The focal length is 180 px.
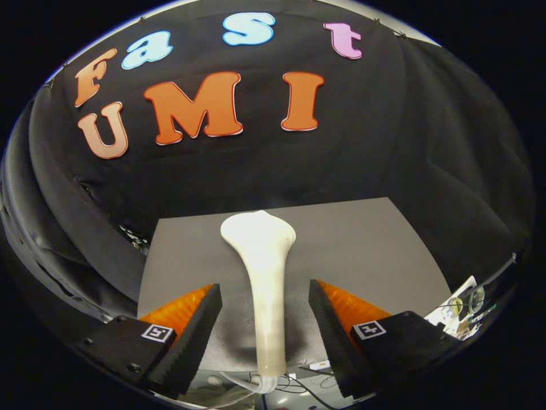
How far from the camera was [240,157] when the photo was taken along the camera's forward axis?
0.806 metres

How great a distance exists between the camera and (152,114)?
0.526 meters

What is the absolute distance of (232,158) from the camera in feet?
2.615

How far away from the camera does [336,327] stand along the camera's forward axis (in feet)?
0.240

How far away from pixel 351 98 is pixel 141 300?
107.0 centimetres

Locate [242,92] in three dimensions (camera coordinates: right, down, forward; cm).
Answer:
(-11.5, -51.0, 58.4)

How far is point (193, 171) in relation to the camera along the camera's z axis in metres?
0.795

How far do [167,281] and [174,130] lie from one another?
673 mm

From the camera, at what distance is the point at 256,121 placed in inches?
27.40

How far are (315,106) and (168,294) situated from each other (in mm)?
888

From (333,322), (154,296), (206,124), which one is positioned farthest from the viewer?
(206,124)

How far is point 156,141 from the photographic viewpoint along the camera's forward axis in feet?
2.063

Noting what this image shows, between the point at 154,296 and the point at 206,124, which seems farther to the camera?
the point at 206,124

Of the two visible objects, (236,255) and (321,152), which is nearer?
(236,255)

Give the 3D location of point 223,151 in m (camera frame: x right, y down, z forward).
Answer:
(-0.219, -0.272, 0.762)

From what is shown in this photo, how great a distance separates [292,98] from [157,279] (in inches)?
32.47

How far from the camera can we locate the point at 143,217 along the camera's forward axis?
972mm

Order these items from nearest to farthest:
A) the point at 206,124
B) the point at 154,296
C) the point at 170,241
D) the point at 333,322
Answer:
1. the point at 333,322
2. the point at 154,296
3. the point at 170,241
4. the point at 206,124

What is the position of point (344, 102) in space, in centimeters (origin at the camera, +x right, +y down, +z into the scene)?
(34.7, -55.8, 69.0)

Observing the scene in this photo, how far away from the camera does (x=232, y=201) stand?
38.44 inches

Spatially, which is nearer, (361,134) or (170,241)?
(170,241)

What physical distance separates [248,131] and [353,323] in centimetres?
79.5

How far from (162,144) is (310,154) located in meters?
0.705
